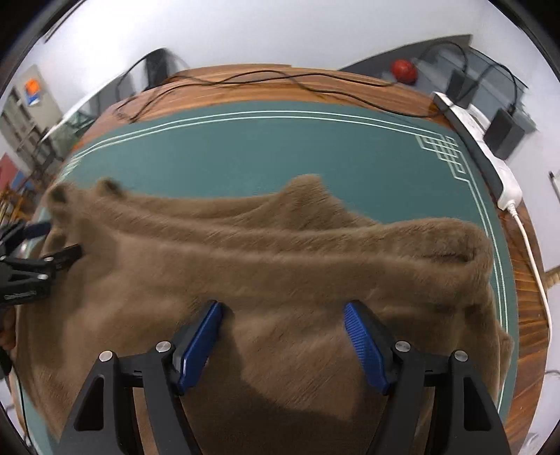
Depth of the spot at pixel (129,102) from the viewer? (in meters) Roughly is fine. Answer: That's 0.35 meters.
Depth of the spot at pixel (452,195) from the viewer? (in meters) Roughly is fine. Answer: That's 0.18 meters.
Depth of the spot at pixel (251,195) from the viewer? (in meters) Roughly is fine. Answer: That's 0.18 meters.
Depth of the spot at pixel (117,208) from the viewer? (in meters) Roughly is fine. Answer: That's 0.15 meters.
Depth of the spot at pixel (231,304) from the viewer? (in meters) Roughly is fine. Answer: That's 0.12 meters.
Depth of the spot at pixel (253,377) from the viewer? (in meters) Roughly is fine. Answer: That's 0.10 meters.
